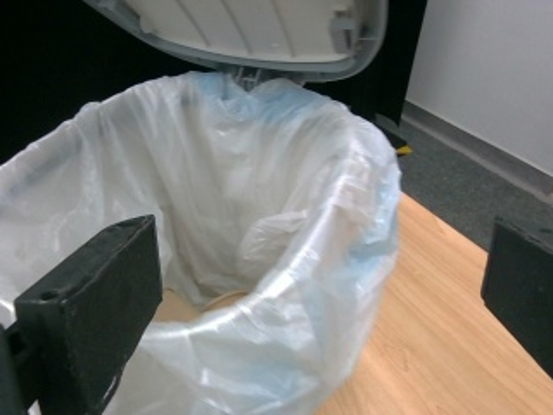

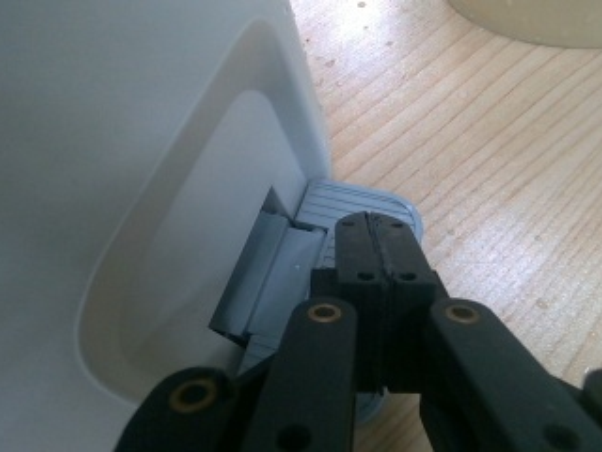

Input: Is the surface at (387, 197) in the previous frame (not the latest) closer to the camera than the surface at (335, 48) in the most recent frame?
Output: No.
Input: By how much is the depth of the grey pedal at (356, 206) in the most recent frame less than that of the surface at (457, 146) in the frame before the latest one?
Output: 1496 millimeters.
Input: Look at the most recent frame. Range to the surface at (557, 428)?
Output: 45 millimeters.
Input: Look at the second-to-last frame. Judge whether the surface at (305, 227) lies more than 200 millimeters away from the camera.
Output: No.
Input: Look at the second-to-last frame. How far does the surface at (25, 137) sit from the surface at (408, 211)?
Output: 1045 millimeters.
